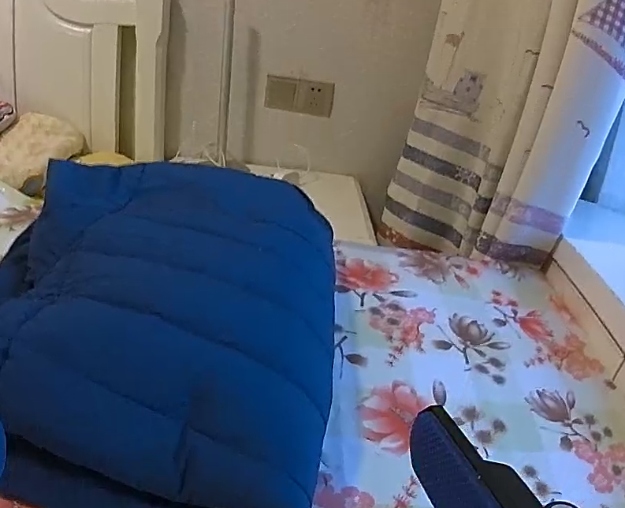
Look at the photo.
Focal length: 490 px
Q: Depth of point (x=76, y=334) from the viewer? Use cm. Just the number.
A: 22.9
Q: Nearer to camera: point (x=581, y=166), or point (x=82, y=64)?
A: point (x=581, y=166)
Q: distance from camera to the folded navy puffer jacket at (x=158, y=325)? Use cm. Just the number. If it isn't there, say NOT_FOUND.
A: 25.0
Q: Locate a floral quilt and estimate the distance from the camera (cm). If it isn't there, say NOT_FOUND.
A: (x=442, y=325), 50.1 cm
